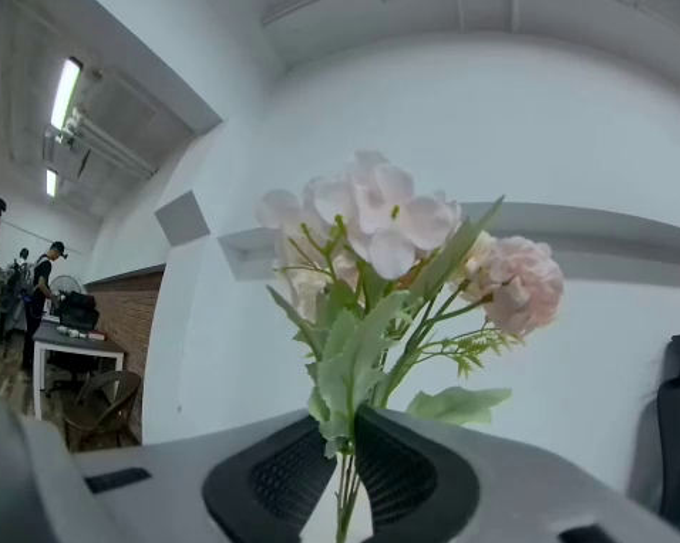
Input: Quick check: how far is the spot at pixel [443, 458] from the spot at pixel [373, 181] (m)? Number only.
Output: 0.112
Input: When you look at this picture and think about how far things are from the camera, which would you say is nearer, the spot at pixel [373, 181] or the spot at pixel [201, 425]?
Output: spot at pixel [373, 181]
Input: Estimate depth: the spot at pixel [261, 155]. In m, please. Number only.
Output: 0.973
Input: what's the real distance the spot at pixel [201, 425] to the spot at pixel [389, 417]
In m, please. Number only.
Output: 1.025
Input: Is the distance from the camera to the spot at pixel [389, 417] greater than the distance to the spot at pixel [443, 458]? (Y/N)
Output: Y
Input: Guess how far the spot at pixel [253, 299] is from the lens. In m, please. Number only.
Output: 0.876
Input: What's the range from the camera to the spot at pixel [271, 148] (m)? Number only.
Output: 0.962
